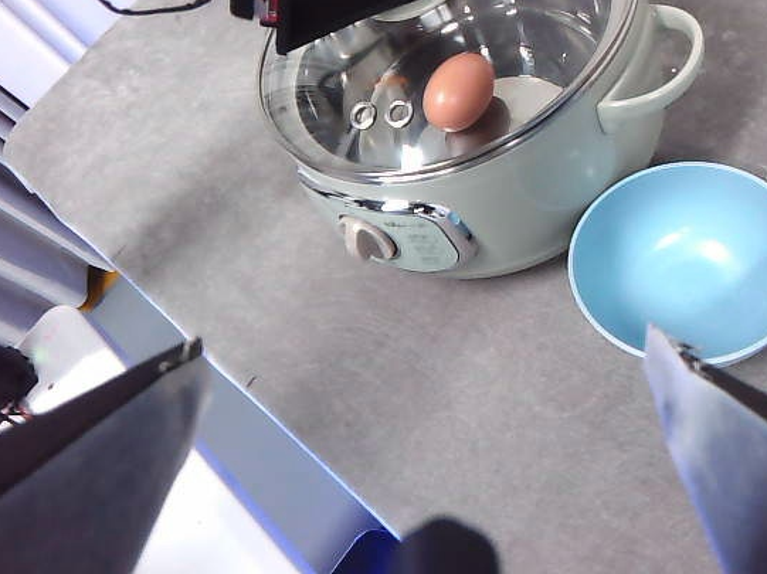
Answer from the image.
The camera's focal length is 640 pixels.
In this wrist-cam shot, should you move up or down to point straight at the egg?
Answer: Up.
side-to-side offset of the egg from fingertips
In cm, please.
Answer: Right by 1.9 centimeters.
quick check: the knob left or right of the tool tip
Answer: Left.
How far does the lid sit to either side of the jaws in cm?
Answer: Right by 7.6 centimeters.
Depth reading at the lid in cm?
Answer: Around 43.8 centimeters.
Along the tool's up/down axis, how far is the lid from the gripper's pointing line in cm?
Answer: Up by 6.0 centimeters.
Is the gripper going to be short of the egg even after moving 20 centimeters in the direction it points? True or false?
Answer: True.
